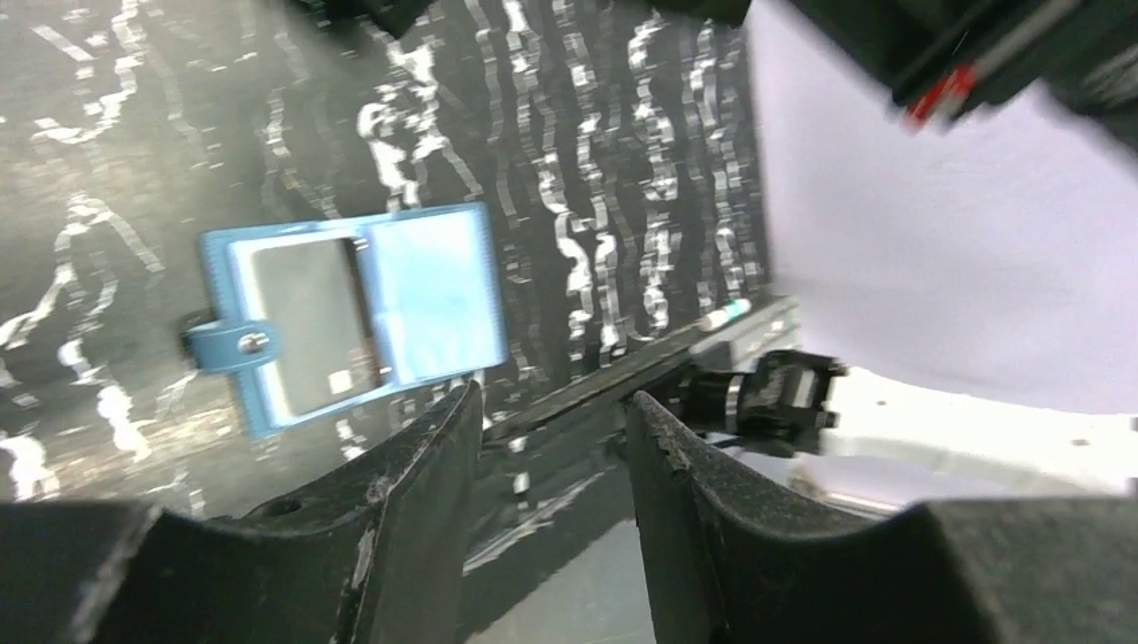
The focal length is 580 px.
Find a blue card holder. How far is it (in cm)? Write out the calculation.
Location: (357, 301)
Endpoints: (187, 340), (500, 301)
Size in the image = sqrt((500 - 187)^2 + (340 - 301)^2) = 315 px
Physical size ≈ 17.2 cm
Depth = focal length * physical size / size in the image = 580 * 17.2 / 315 = 31.7 cm
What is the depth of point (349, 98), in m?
0.323
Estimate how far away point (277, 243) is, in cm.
29.5
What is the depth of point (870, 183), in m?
0.672
